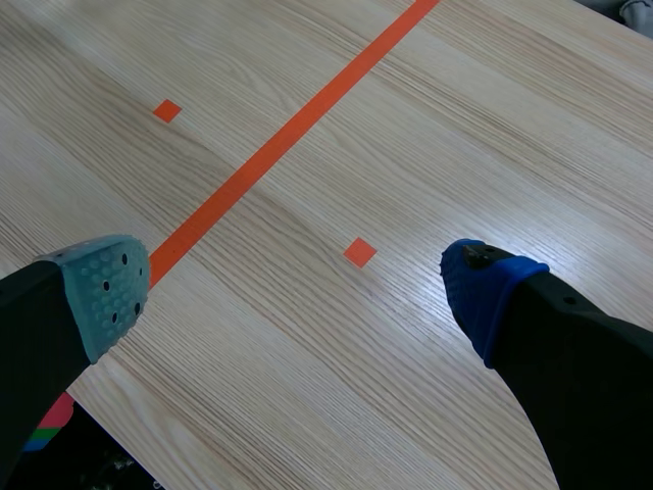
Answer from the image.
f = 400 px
Along the camera's viewing axis, the point at <233, 116> is 36.6 centimetres out.
The camera is separated from the point at <470, 92> by 39.4 centimetres.
Measured from the camera, the point at <176, 126> is 35.9 centimetres away.
